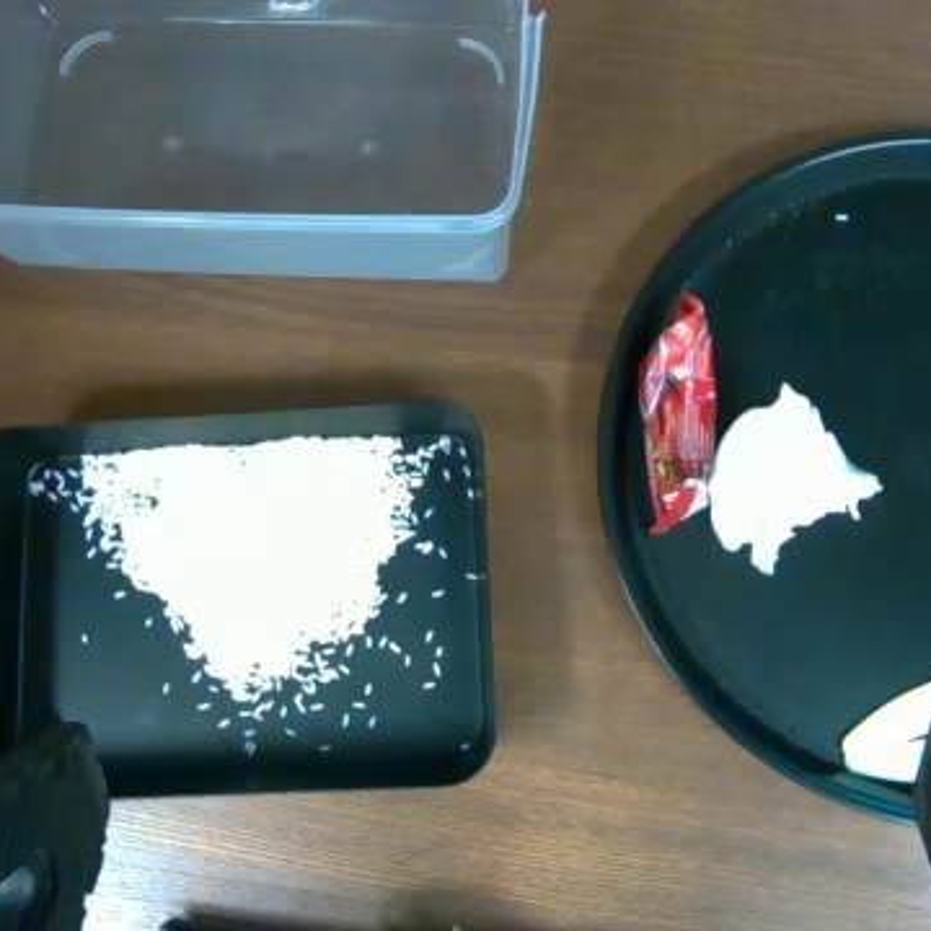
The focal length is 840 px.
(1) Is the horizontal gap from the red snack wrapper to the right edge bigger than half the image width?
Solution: No
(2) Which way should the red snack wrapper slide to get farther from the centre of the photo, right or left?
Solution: Right
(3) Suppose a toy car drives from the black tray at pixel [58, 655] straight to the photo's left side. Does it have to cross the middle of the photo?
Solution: No
